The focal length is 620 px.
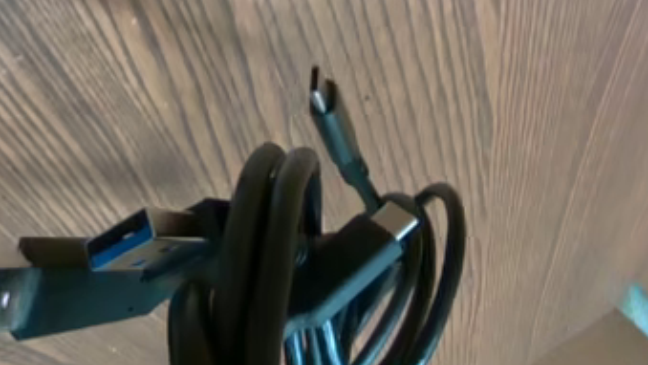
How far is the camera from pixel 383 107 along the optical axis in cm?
32.6

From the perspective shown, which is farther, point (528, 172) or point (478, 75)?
point (528, 172)

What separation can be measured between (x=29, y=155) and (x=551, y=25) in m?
0.281

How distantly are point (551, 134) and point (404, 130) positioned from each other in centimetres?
14.8

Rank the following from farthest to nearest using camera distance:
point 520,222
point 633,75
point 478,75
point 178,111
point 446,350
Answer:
point 446,350 > point 520,222 > point 633,75 > point 478,75 > point 178,111

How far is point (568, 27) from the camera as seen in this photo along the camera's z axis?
37.2 cm

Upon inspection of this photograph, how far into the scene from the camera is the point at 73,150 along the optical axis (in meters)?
0.234

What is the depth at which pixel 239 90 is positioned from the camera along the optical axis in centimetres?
26.4

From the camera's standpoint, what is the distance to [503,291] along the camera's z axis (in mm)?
625

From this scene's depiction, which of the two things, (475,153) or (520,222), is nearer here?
(475,153)

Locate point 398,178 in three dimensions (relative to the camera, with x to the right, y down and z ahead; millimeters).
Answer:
(43, -2, 380)

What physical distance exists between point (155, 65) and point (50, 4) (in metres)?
0.047

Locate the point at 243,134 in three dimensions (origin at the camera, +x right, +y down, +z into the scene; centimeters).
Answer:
(-3.7, -2.2, 28.2)

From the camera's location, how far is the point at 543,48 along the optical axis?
1.222 feet

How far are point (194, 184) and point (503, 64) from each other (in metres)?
0.186

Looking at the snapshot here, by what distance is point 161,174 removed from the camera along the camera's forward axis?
10.60 inches

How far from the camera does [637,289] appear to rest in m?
0.890

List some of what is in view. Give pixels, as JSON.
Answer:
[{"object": "cables", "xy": [262, 310]}]
